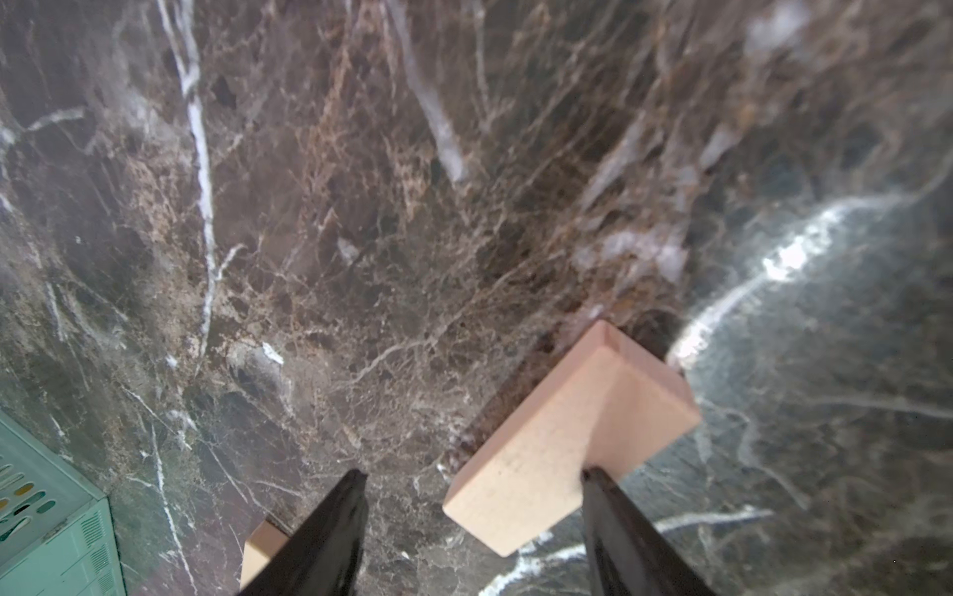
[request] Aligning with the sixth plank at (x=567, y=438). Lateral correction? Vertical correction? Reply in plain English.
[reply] For a straight-on approach to the sixth plank at (x=567, y=438), shift the end effector 25 mm right and 15 mm up.
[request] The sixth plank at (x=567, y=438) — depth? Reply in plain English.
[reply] The sixth plank at (x=567, y=438) is at a depth of 92 mm.
